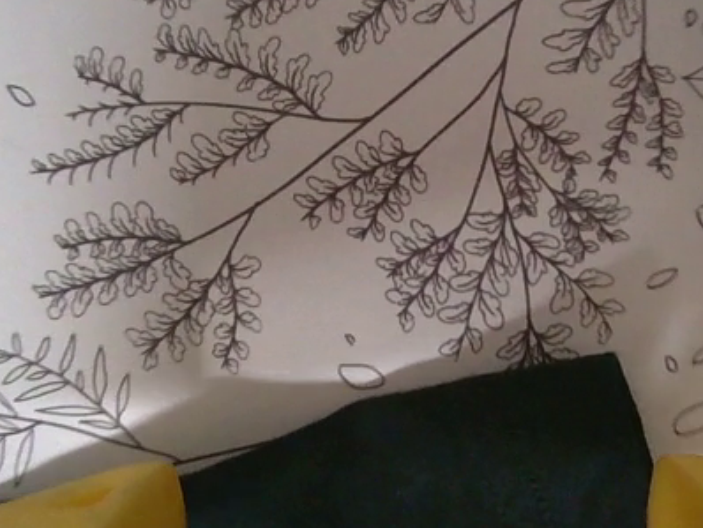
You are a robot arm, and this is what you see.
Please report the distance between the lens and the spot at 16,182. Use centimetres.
10.8 cm.
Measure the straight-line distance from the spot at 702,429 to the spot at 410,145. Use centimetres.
5.9 cm.
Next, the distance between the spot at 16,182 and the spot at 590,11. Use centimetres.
8.8 cm.
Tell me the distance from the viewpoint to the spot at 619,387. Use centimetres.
9.8 cm.
